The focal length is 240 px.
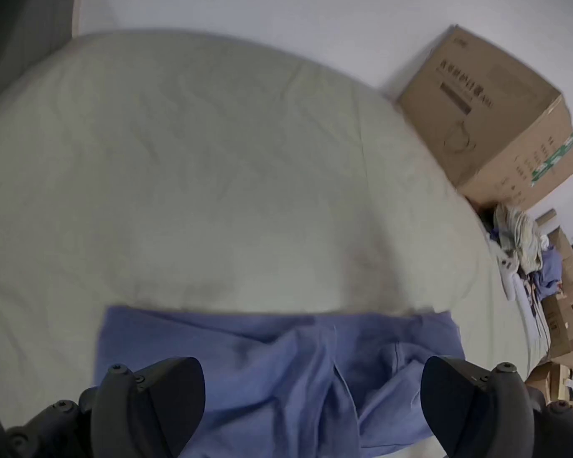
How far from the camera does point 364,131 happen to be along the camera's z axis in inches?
22.64

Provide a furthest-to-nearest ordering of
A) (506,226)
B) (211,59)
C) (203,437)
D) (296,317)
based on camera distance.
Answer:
(506,226) → (211,59) → (296,317) → (203,437)

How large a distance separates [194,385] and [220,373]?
11.2cm

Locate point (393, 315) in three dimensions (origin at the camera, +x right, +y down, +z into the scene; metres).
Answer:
(0.135, 0.111, 0.269)

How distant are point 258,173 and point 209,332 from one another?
0.229m

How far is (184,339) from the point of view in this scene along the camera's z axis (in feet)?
0.631

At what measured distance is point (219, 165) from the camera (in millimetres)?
327

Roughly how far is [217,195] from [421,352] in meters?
0.316

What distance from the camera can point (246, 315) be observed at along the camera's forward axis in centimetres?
23.1

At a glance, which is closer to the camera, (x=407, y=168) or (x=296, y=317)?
(x=296, y=317)

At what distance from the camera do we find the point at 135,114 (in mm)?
329

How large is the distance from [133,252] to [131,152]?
0.161 m

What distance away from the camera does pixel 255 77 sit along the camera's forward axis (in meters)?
0.538

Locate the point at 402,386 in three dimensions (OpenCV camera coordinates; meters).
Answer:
(0.114, 0.160, 0.185)

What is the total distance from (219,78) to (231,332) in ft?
1.764

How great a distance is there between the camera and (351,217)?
36.6cm

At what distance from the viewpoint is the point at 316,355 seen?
0.201 m

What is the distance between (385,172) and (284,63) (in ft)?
1.716

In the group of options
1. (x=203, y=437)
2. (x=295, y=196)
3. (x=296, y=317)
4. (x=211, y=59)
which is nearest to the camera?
(x=203, y=437)

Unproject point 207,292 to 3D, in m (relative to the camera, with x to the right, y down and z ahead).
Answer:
(-0.081, 0.063, 0.230)

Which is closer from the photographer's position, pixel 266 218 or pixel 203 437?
pixel 203 437

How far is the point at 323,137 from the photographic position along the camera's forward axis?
0.472 m

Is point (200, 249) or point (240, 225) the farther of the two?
point (240, 225)
